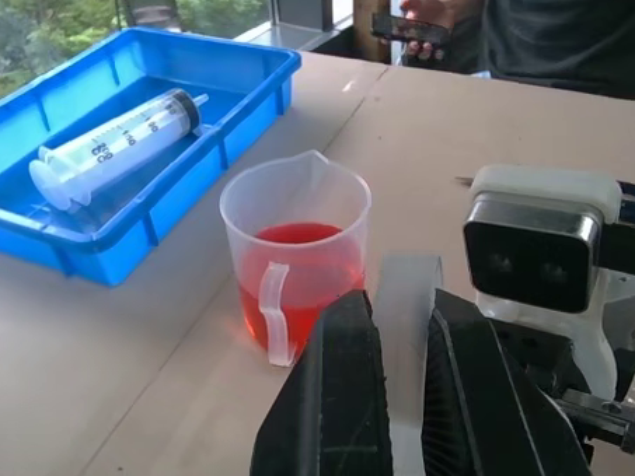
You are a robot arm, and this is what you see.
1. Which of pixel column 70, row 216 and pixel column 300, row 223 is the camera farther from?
Pixel column 70, row 216.
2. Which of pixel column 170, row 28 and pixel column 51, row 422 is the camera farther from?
Pixel column 170, row 28.
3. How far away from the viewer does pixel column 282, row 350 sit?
Roughly 339 mm.
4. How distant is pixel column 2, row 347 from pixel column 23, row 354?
Roughly 17 mm.
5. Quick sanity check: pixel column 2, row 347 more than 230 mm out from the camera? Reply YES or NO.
YES.
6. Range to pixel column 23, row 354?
Roughly 361 mm.
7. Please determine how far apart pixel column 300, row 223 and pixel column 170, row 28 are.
Roughly 407 mm.
